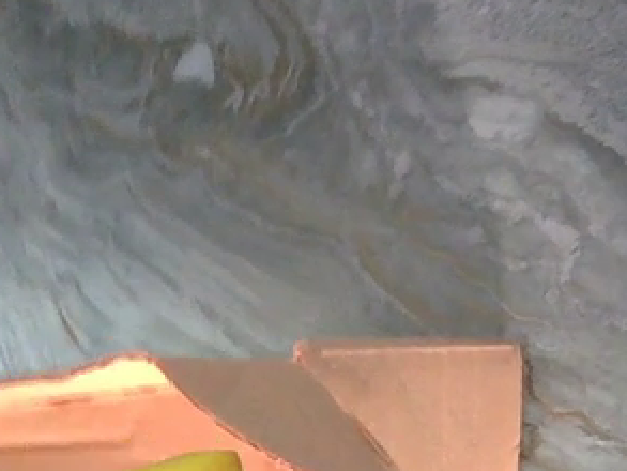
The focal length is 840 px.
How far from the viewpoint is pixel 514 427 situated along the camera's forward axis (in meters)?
0.23

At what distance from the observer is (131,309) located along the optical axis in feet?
1.08

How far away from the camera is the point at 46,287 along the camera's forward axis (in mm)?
356

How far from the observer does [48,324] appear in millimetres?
351

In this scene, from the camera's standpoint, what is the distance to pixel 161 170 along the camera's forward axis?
0.33 meters

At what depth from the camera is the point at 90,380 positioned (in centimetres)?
13.6

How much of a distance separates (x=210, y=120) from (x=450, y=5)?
0.10 m

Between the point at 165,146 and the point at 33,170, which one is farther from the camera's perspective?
the point at 33,170

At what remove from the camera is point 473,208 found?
256 mm

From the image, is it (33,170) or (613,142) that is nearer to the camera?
(613,142)

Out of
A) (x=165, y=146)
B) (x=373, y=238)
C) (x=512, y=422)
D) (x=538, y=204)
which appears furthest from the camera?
(x=165, y=146)

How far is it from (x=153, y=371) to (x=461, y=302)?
0.14 metres

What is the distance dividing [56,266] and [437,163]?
16.9 cm

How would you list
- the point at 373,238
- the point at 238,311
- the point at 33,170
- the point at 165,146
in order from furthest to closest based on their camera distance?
the point at 33,170 > the point at 165,146 > the point at 238,311 > the point at 373,238

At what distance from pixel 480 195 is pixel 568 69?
48 mm

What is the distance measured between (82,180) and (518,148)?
18.8 cm

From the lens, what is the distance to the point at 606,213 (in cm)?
23.2

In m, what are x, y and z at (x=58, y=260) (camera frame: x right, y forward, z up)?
(-0.099, 0.355, -0.009)

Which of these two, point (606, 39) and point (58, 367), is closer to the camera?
point (606, 39)

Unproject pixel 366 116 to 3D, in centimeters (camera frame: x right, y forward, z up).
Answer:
(1.9, 28.5, 4.1)

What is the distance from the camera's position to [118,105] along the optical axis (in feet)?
1.16

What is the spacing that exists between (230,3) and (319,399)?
0.22 metres

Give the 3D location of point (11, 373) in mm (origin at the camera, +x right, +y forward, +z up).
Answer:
(-116, 357, -53)
